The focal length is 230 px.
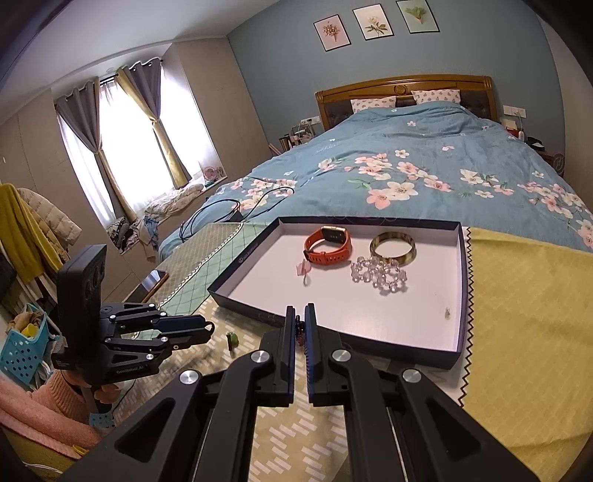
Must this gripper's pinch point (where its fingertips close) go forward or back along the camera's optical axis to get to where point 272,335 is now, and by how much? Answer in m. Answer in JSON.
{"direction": "back", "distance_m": 0.029}

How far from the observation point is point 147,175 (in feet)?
6.610

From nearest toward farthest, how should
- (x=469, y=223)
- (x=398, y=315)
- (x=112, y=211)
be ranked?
1. (x=398, y=315)
2. (x=469, y=223)
3. (x=112, y=211)

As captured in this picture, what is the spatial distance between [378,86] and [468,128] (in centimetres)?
101.1

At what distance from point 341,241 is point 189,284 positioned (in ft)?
0.899

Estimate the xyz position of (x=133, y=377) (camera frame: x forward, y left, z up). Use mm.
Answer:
(135, 139, -103)

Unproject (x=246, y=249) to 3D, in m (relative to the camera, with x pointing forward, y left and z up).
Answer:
(0.351, 0.080, 0.011)

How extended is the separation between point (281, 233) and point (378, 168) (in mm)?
456

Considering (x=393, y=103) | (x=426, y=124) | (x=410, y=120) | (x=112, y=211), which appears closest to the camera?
(x=426, y=124)

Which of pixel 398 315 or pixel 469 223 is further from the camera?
pixel 469 223

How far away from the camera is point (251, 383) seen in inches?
2.62

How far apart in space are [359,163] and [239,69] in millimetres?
2764

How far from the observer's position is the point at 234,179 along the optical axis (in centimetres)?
254.1

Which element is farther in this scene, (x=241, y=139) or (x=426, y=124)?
(x=241, y=139)

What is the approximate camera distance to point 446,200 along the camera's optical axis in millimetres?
465

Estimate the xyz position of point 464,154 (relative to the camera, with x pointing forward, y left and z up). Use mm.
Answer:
(723, -728, 447)

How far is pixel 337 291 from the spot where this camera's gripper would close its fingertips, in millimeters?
142

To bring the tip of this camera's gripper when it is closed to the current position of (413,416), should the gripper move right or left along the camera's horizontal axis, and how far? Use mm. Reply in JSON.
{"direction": "right", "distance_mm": 33}

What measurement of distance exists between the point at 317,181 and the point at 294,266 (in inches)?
17.80

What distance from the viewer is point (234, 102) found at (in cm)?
226.8

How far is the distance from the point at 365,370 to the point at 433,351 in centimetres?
11.1

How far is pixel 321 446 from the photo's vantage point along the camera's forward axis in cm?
13.3

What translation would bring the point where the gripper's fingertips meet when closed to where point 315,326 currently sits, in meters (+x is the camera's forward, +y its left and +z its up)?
(-0.028, -0.007, 0.004)

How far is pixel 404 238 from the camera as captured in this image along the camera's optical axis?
293 millimetres

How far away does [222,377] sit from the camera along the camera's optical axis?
6.9 cm

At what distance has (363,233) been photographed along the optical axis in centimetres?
32.8

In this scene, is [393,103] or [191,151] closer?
[393,103]
